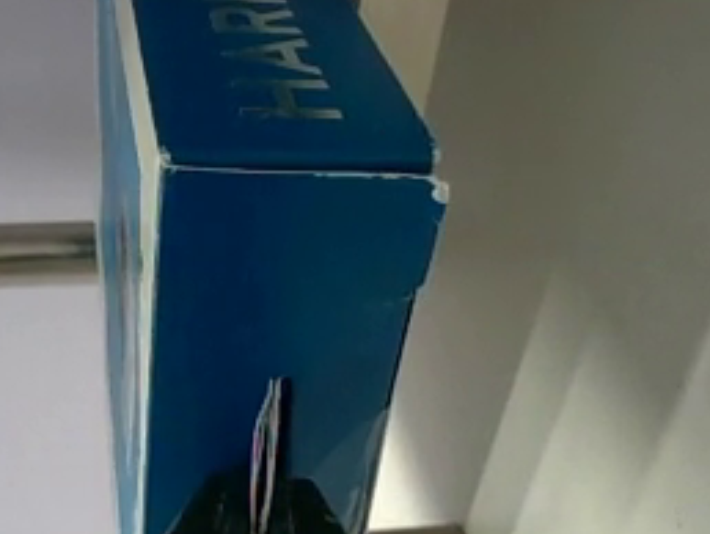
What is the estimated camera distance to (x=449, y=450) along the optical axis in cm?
31.9

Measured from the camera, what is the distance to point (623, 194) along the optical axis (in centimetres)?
22.6

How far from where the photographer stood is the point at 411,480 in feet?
1.16

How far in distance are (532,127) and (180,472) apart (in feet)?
0.49

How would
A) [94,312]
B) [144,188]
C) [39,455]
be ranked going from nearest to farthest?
[144,188] → [94,312] → [39,455]

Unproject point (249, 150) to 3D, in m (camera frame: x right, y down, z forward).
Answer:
(-0.012, -0.013, 0.126)

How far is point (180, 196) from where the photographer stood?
0.405ft

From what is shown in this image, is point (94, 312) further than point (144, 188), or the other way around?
point (94, 312)

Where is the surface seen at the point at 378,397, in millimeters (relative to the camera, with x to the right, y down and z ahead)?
(3, 17, 141)

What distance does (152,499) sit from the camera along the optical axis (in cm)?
14.5

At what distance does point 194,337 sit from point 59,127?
1.035 feet

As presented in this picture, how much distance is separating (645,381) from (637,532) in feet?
0.10

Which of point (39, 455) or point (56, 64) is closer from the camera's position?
point (56, 64)

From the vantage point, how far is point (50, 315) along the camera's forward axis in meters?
0.46

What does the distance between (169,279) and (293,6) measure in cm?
5.6

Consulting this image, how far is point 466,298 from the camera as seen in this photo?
0.997 feet

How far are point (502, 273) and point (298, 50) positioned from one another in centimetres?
14.1

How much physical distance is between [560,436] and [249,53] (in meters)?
0.14

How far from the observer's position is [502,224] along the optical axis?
281mm

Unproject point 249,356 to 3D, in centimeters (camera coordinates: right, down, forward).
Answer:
(-1.3, 1.1, 13.5)

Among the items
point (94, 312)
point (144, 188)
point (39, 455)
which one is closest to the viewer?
point (144, 188)

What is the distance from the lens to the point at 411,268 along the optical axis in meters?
0.13
